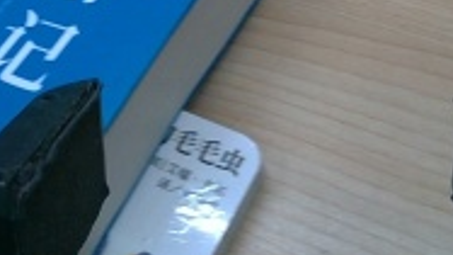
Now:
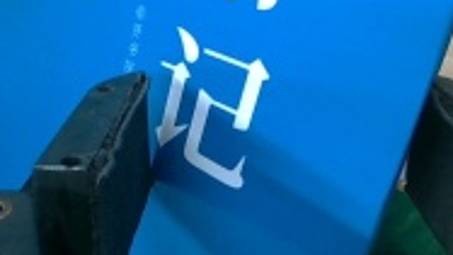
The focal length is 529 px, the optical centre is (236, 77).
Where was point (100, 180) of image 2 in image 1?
on the gripper
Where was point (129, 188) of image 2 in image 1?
on the gripper
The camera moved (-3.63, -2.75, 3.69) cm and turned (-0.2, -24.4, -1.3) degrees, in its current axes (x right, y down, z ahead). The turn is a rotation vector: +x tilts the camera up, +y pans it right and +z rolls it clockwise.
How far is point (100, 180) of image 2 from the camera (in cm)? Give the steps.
Same point in image 1: it moves with the camera, so can't triangulate
Depth ≈ 6.9 cm
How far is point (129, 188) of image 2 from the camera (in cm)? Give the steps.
Same point in image 1: it moves with the camera, so can't triangulate
Depth ≈ 8.4 cm
